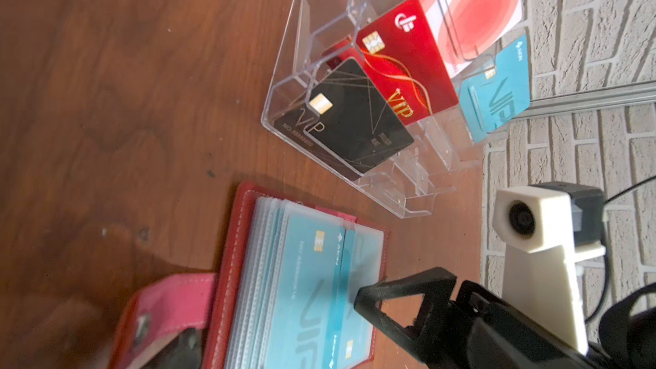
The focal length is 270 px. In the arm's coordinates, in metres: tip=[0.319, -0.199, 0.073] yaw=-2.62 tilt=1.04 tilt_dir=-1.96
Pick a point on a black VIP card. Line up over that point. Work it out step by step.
Black VIP card: at (350, 126)
Spot straight below the gripper: (248, 311)
Offset right in the picture ≈ 0.057 m
Offset up in the picture ≈ 0.089 m
Picture right, in the arm's axes = (cos(yaw), sin(yaw)) = (cos(-2.62), sin(-2.62)) = (-0.867, -0.498)
Picture up, in the arm's axes = (-sin(yaw), cos(yaw)) = (0.498, -0.867)
Move = offset right × picture right + offset up × picture up = 0.057 × (-0.867, -0.498) + 0.089 × (0.498, -0.867) = (-0.005, -0.106) m
New position = tip + move = (0.319, -0.199) + (-0.005, -0.106) = (0.314, -0.305) m
Distance to move = √((-0.005)² + (-0.106)²) = 0.106 m
Lined up to begin with (within 0.02 m)? 0.106 ≥ 0.02, so no
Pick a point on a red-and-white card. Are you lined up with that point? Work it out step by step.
Red-and-white card: at (476, 8)
Spot straight below the gripper: (248, 311)
Offset right in the picture ≈ 0.096 m
Offset up in the picture ≈ 0.155 m
Picture right, in the arm's axes = (cos(yaw), sin(yaw)) = (cos(-2.62), sin(-2.62)) = (-0.867, -0.498)
Picture up, in the arm's axes = (-sin(yaw), cos(yaw)) = (0.498, -0.867)
Move = offset right × picture right + offset up × picture up = 0.096 × (-0.867, -0.498) + 0.155 × (0.498, -0.867) = (-0.006, -0.182) m
New position = tip + move = (0.319, -0.199) + (-0.006, -0.182) = (0.313, -0.381) m
Distance to move = √((-0.006)² + (-0.182)²) = 0.182 m
Lined up (within 0.02 m)? 0.182 ≥ 0.02, so no
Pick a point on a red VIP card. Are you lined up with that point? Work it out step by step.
Red VIP card: at (409, 67)
Spot straight below the gripper: (248, 311)
Offset right in the picture ≈ 0.068 m
Offset up in the picture ≈ 0.119 m
Picture right, in the arm's axes = (cos(yaw), sin(yaw)) = (cos(-2.62), sin(-2.62)) = (-0.867, -0.498)
Picture up, in the arm's axes = (-sin(yaw), cos(yaw)) = (0.498, -0.867)
Move = offset right × picture right + offset up × picture up = 0.068 × (-0.867, -0.498) + 0.119 × (0.498, -0.867) = (0.000, -0.137) m
New position = tip + move = (0.319, -0.199) + (0.000, -0.137) = (0.319, -0.336) m
Distance to move = √(0.000² + (-0.137)²) = 0.137 m
Lined up (within 0.02 m)? 0.137 ≥ 0.02, so no
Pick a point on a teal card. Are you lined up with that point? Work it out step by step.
Teal card: at (498, 97)
Spot straight below the gripper: (248, 311)
Offset right in the picture ≈ 0.186 m
Offset up in the picture ≈ 0.131 m
Picture right, in the arm's axes = (cos(yaw), sin(yaw)) = (cos(-2.62), sin(-2.62)) = (-0.867, -0.498)
Picture up, in the arm's axes = (-sin(yaw), cos(yaw)) = (0.498, -0.867)
Move = offset right × picture right + offset up × picture up = 0.186 × (-0.867, -0.498) + 0.131 × (0.498, -0.867) = (-0.096, -0.206) m
New position = tip + move = (0.319, -0.199) + (-0.096, -0.206) = (0.223, -0.405) m
Distance to move = √((-0.096)² + (-0.206)²) = 0.227 m
Lined up (within 0.02 m)? 0.227 ≥ 0.02, so no
